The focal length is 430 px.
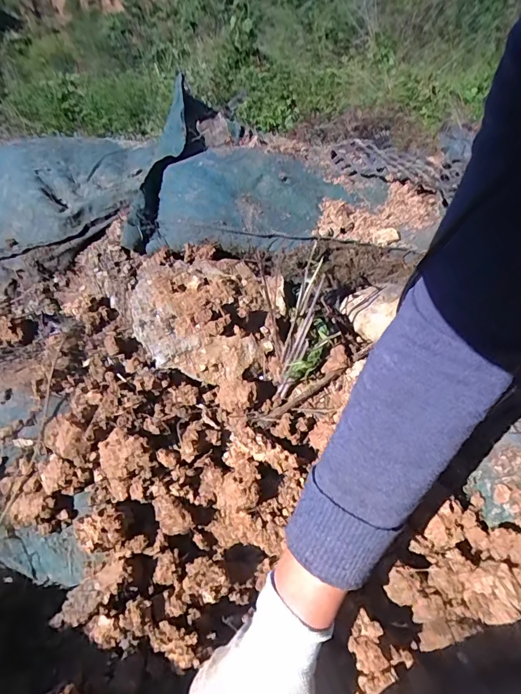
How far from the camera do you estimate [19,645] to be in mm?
448

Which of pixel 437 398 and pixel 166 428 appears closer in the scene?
pixel 437 398

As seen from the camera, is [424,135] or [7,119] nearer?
[7,119]

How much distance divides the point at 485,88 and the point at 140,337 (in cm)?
229.1

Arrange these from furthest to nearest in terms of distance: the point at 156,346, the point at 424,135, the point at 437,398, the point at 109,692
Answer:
the point at 424,135, the point at 156,346, the point at 109,692, the point at 437,398

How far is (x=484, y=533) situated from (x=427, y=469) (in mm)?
188

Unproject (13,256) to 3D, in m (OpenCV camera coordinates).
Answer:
(-0.398, -0.146, 0.698)

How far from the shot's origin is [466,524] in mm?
431

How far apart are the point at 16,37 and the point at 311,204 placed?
93.7cm

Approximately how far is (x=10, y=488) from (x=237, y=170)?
511 mm

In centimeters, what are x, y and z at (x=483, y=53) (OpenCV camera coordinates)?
(112.5, -148.5, 218.8)

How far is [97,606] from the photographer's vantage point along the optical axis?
396mm

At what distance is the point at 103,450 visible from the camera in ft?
1.607

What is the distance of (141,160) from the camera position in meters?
0.762

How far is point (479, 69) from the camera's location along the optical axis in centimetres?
211.2

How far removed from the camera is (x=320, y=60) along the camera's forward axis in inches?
71.39

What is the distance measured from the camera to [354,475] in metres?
0.305

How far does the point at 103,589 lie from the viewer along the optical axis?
1.329 ft

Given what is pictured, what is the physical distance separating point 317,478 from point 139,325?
33.1 centimetres

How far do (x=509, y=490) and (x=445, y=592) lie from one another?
12.9 centimetres

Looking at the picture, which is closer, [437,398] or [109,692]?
[437,398]

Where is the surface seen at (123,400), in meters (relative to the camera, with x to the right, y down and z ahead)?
(-0.161, 0.063, 0.510)

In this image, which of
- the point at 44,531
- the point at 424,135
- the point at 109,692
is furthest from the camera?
the point at 424,135
